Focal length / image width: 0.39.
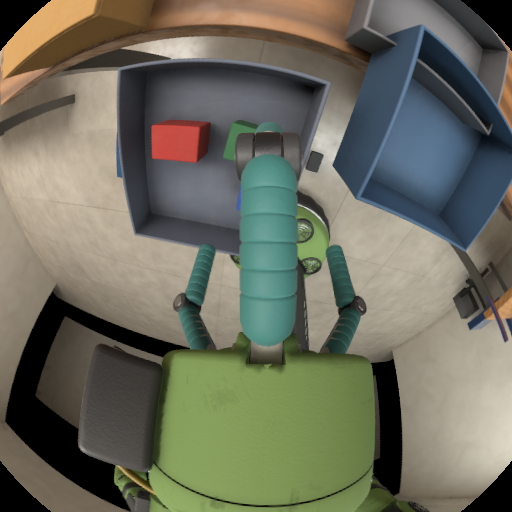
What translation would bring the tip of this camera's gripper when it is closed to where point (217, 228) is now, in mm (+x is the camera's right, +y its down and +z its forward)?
(-61, -12, 128)

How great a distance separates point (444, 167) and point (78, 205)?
1974mm

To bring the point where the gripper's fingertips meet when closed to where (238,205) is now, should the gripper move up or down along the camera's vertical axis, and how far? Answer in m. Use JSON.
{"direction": "up", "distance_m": 0.027}

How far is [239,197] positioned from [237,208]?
0.013m

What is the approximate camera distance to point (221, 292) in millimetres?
1727

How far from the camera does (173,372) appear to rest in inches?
1.73

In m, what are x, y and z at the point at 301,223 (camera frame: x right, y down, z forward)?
(0.203, -0.145, 0.857)

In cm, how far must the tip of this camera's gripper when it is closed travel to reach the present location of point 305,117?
12.0

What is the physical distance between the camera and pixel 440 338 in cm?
184.9

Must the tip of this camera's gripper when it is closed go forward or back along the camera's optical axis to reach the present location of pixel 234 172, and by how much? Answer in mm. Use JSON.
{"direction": "forward", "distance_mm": 76}

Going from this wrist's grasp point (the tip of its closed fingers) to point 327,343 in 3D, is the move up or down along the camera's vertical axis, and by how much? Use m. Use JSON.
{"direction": "down", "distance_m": 0.071}

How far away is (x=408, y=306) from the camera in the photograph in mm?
1740

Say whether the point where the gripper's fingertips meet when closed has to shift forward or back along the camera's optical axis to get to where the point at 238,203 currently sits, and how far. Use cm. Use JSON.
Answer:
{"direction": "forward", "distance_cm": 6.5}

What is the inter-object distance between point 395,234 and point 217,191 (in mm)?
1329

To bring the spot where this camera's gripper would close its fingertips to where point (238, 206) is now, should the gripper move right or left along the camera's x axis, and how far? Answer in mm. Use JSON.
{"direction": "left", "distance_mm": 28}

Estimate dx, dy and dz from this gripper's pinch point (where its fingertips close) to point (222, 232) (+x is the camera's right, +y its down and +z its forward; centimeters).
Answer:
(-5.4, -0.6, 12.4)

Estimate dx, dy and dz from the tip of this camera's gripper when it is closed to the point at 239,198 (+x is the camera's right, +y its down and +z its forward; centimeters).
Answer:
(-2.6, -3.3, 6.0)

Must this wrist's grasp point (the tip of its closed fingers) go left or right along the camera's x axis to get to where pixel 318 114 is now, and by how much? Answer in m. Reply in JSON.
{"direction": "right", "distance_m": 0.038}

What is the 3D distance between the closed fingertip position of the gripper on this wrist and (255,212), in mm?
91

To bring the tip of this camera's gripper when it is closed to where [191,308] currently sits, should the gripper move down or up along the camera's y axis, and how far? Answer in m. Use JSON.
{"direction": "down", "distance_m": 0.058}
